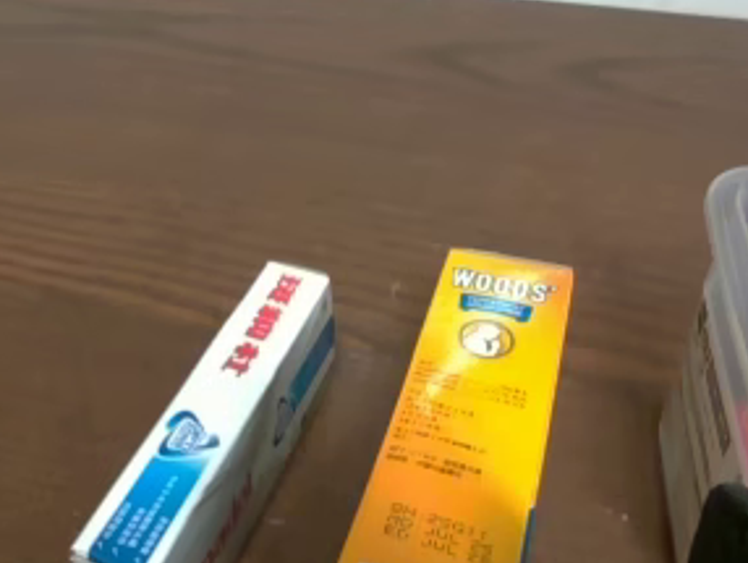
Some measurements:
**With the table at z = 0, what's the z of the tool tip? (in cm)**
I'd estimate 15.6 cm.

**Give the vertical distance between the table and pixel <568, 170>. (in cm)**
It's 0.0 cm up.

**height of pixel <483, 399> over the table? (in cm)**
Its height is 5.9 cm.

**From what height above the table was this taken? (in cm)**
It's 24.2 cm up.

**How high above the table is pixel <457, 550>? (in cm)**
It's 5.9 cm up.

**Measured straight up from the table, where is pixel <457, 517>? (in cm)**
Its height is 5.9 cm.

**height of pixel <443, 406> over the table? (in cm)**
It's 5.8 cm up.

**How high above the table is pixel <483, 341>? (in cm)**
It's 5.9 cm up.

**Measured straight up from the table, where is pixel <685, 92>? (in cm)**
It's 0.0 cm up.

